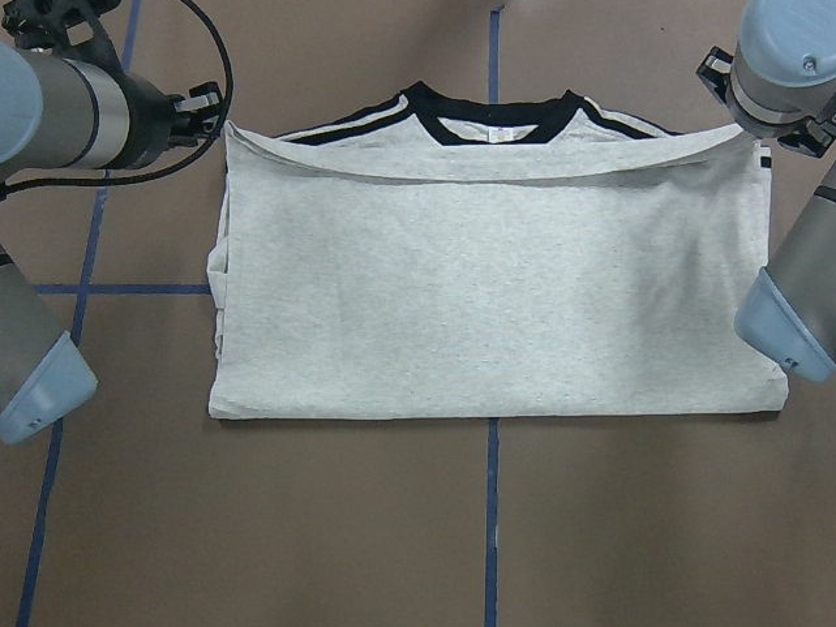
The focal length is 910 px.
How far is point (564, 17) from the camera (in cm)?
102.4
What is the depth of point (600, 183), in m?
0.935
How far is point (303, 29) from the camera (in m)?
1.015
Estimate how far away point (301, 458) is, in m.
0.834
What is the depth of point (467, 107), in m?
0.974
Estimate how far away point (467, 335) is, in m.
0.876
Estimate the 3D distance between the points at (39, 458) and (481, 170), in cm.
50.2
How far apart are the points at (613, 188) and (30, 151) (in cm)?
54.8
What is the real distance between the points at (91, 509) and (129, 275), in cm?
23.4
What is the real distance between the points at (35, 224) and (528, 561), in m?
0.604
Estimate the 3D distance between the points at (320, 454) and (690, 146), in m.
0.477
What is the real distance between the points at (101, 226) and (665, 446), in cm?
60.4
